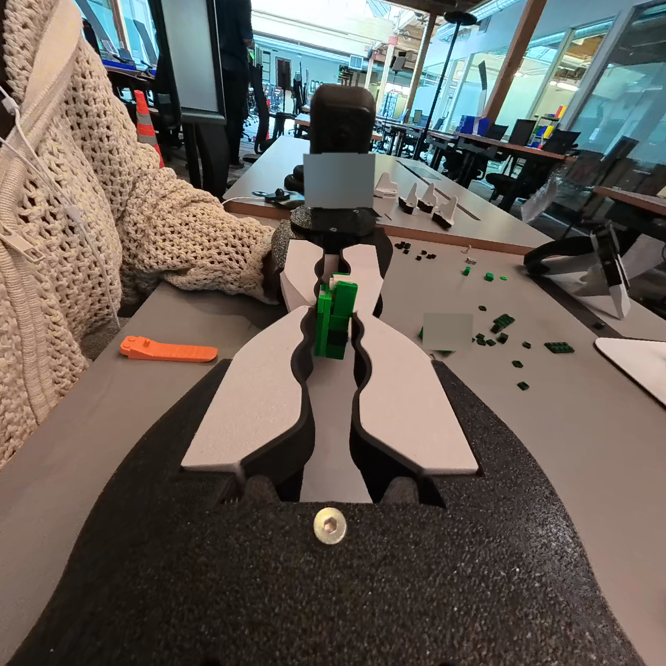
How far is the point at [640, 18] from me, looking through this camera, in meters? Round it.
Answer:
3.57 m
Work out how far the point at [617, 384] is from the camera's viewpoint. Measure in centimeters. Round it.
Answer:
31 cm
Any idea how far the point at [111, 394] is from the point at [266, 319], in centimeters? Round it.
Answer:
14 cm
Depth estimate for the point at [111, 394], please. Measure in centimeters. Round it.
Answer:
20 cm
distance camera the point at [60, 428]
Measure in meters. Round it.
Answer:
0.18 m
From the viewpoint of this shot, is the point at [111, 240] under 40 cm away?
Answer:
yes
